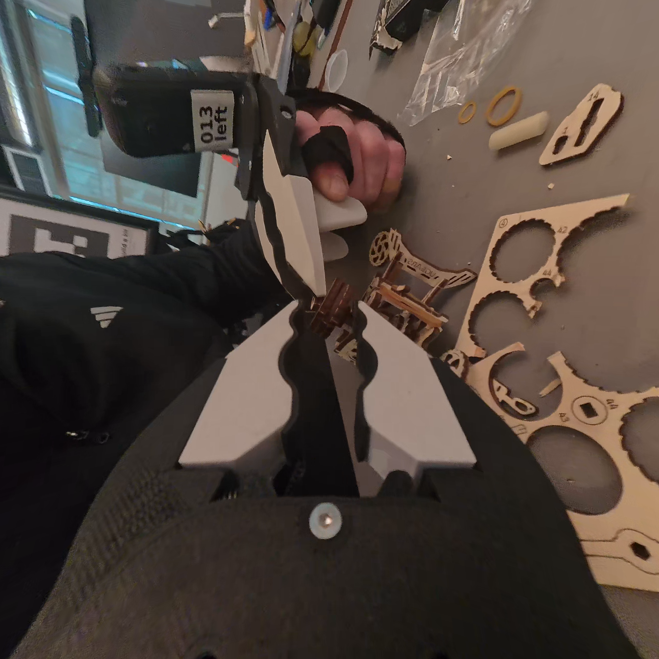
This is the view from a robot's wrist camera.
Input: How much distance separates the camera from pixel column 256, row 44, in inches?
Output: 29.3
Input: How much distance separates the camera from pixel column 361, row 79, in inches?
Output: 13.1
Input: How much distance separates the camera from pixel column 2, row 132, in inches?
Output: 129.3
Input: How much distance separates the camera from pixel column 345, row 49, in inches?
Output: 15.3
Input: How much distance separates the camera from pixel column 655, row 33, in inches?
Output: 4.3
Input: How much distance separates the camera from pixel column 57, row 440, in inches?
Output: 8.6
